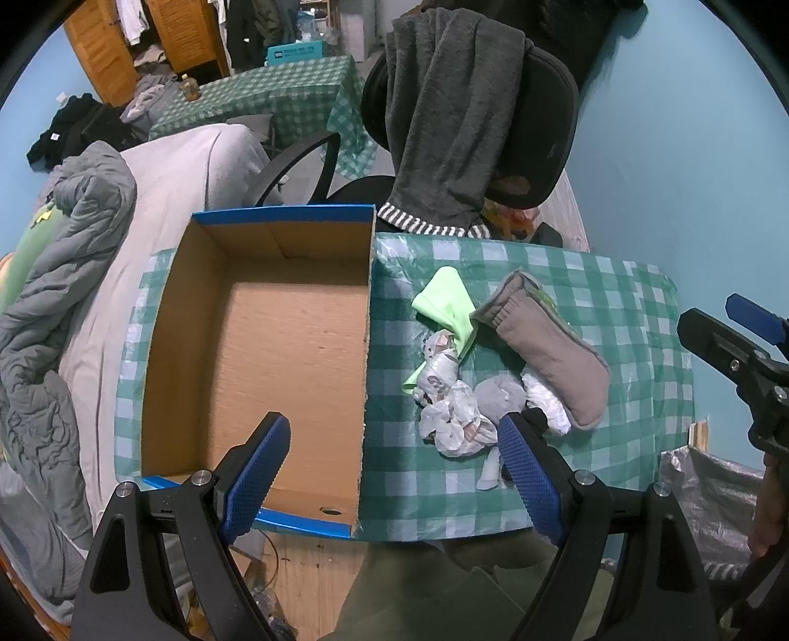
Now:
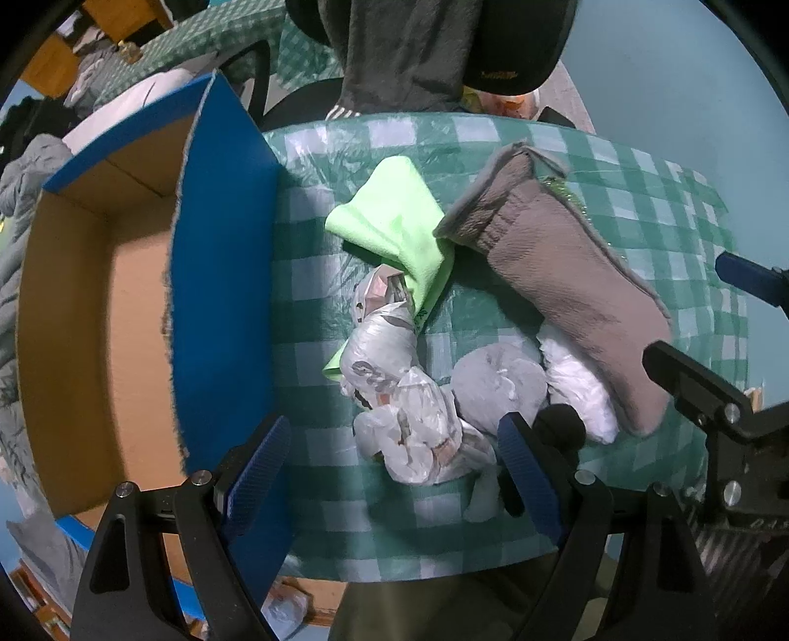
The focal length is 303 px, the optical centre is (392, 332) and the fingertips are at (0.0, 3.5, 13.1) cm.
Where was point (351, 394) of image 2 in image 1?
[420, 396]
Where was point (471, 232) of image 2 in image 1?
[489, 317]
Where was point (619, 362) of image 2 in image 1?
[567, 385]
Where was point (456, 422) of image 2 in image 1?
[477, 413]
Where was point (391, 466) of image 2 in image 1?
[440, 439]
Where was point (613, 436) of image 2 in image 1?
[567, 429]
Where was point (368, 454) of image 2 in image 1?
[423, 436]
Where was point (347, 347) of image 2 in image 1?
[424, 369]
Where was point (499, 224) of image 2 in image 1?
[503, 313]
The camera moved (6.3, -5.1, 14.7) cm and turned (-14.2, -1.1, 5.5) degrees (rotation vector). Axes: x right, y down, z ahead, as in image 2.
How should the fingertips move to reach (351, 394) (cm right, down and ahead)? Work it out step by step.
In image 1: (420, 396)
Lens distortion: small
With the camera's turn undone = (420, 396) rotated by (14.2, 1.1, -5.5) degrees = (428, 317)
Shift in x = 428 - 351 = 77 px
Pixels from centre = 428 - 392 = 36 px
Depth = (focal length · move right - pixels from centre · move ahead) / shift = (303 · 6.3 - 36 · 14.7) / 77 = (1908.9 - 529.2) / 77 = 1379.7 / 77 = 17.9 cm
Right of the camera = (x - centre x) · depth / focal length = (351 - 392) · 17.9 / 303 = -2.4 cm
Down from the camera = (y - centre y) · depth / focal length = (394 - 332) · 17.9 / 303 = 3.7 cm
From the fingertips = (right, down, depth) - fingertips = (-2.4, 3.7, 17.9) - (0.0, 3.5, 13.1) = (-2.4, 0.2, 4.8) cm
Would the fingertips close on that exact spot? no
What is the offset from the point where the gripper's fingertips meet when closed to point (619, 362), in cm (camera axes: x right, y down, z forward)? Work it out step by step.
In image 1: (567, 385)
Lens distortion: noticeable, but triangulation still works here
With the camera's turn undone = (567, 385) rotated by (14.2, 1.1, -5.5) degrees = (575, 292)
Shift in y = 292 - 362 = -70 px
Pixels from centre = 292 - 332 = -40 px
Depth = (focal length · move down - pixels from centre · move ahead) / shift = (303 · (-5.1) - (-40) · 14.7) / (-70) = (-1545.3 - (-588)) / (-70) = -957.3 / (-70) = 13.7 cm
Right of the camera ≈ 13.0 cm
Down from the camera ≈ 1.7 cm
From the fingertips = (right, down, depth) - fingertips = (13.0, 1.7, 13.7) - (0.0, 3.5, 13.1) = (13.0, -1.8, 0.6) cm
Would the fingertips close on that exact spot? no
